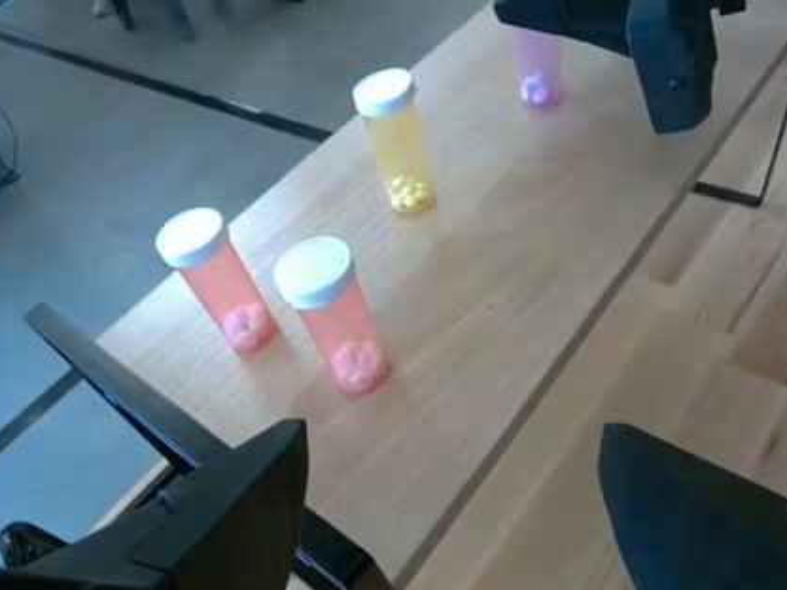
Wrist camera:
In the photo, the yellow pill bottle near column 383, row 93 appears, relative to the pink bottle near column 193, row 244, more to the right.
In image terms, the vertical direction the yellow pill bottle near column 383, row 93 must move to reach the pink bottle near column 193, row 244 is down.
